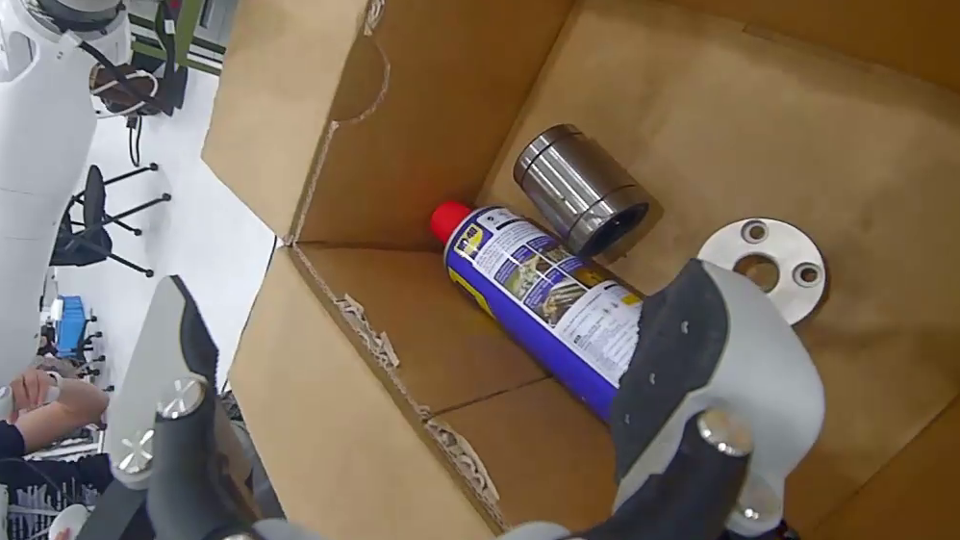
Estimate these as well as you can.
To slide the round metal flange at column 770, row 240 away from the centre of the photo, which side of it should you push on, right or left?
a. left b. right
a. left

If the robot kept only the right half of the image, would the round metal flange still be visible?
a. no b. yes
b. yes

